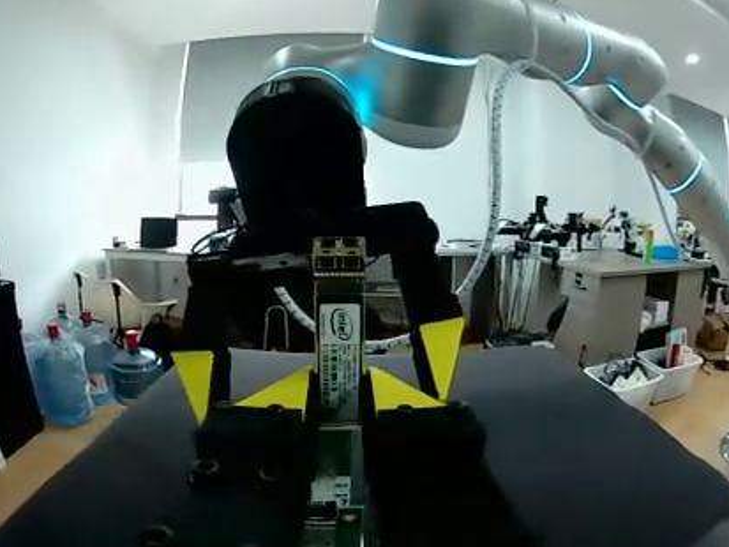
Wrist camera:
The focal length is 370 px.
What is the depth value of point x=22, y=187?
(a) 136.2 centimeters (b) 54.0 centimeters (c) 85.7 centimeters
a
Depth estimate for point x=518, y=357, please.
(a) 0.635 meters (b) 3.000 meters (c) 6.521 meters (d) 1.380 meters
a
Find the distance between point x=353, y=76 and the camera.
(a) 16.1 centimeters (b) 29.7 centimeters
b
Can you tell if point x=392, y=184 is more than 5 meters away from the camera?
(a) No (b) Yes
a
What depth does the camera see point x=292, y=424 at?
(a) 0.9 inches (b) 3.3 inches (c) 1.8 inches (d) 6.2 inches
b
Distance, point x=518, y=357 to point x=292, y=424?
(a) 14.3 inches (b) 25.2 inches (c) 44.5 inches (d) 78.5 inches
b
